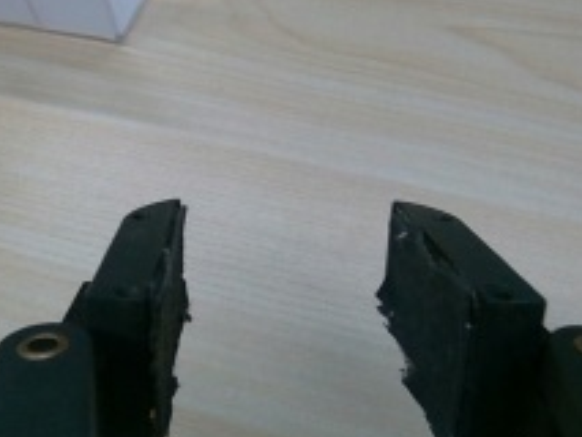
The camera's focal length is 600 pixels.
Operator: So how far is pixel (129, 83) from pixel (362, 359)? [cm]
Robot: 12 centimeters
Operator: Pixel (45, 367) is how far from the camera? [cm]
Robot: 6 centimeters
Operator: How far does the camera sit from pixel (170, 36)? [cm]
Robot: 22 centimeters
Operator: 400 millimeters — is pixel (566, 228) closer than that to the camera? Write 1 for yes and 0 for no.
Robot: 1
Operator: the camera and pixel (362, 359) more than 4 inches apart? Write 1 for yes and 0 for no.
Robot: 1
